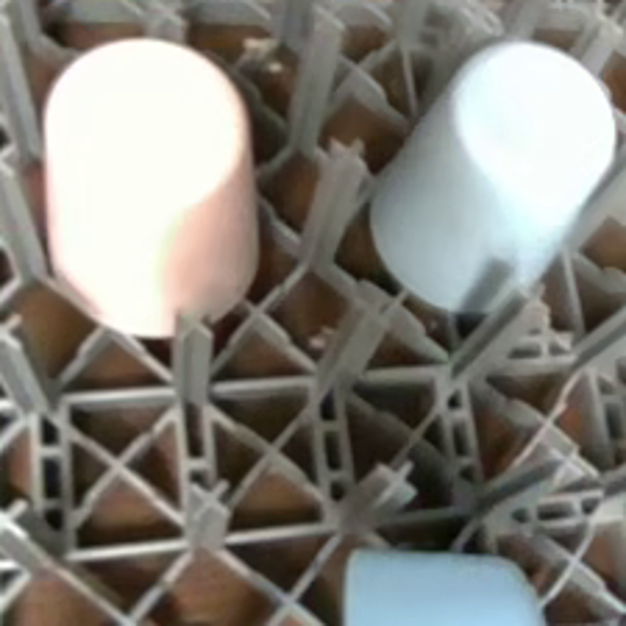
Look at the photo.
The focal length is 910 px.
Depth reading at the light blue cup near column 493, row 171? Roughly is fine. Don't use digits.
thirty centimetres
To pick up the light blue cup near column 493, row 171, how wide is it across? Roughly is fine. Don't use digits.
six centimetres
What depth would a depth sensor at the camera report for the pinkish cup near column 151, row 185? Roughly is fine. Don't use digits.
twenty-six centimetres
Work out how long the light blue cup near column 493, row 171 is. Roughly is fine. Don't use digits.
ten centimetres
